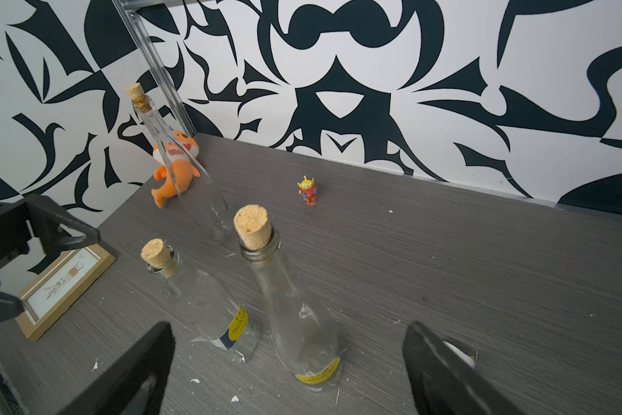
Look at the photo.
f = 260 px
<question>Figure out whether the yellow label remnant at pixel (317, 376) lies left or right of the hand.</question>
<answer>Right, I think.</answer>
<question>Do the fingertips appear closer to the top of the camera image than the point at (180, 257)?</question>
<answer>No.</answer>
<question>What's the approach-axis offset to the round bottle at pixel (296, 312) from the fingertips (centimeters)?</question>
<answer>9.1 centimeters.</answer>
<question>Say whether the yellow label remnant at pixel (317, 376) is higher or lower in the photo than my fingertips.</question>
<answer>In the photo, the yellow label remnant at pixel (317, 376) appears lower than the fingertips.</answer>
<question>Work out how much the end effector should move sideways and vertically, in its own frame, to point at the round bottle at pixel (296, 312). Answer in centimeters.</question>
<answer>You'd move 0.2 centimeters to the right and 10.2 centimeters down.</answer>
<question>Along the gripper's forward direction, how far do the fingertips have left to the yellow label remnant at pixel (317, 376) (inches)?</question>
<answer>That'd be 4.3 inches.</answer>
